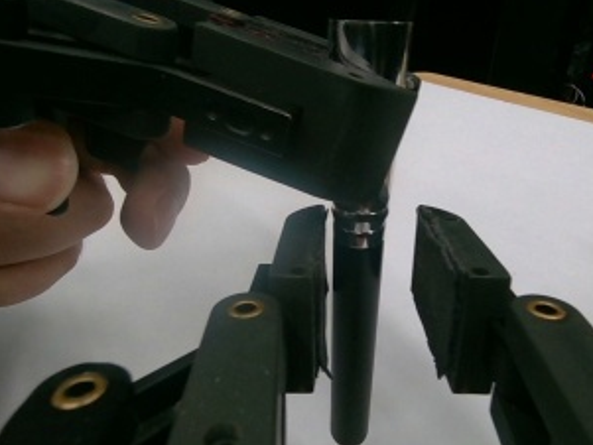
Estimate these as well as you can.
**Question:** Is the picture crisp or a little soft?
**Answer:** The picture is a little soft and grainy, without much fine detail.

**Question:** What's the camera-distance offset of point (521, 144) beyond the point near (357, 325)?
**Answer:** 242 millimetres

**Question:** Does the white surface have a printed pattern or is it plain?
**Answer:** The white surface looks plain, with no printed pattern.

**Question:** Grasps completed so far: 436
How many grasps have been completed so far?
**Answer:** So far, 436 grasps have been completed.

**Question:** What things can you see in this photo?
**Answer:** I can see black gripper jaws, a dark rod-shaped object with a shiny band and a clear top, another black gripper-like tool, part of a hand, and a white surface with a tan edge.

